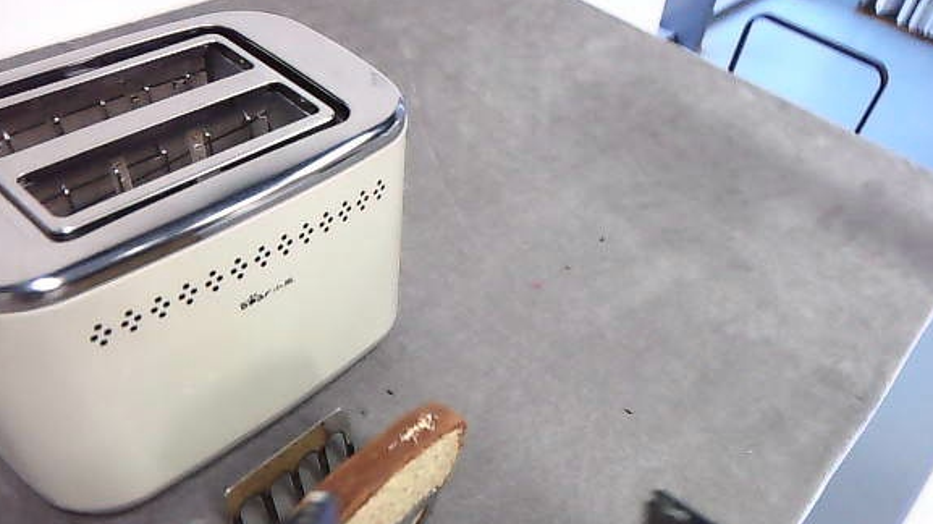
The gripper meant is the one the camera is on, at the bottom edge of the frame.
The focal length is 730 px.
Measured along the approach axis, the fingertips are short of the toaster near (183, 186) by twenty-two centimetres.
For the TCP to aim directly at the toaster, the required in-plane correction is fourteen centimetres to the left and three centimetres up.
